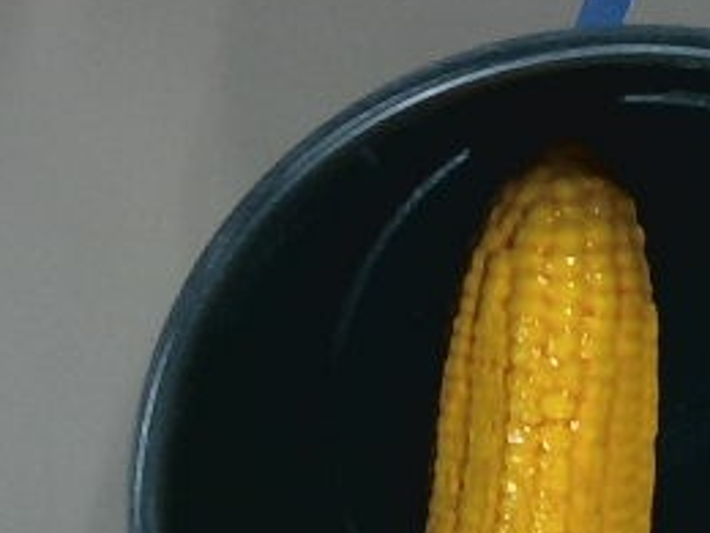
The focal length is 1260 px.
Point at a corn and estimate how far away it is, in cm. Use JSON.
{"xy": [542, 504], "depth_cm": 23.8}
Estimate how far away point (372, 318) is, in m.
0.290
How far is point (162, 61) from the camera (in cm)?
30.4
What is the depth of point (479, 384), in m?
0.246
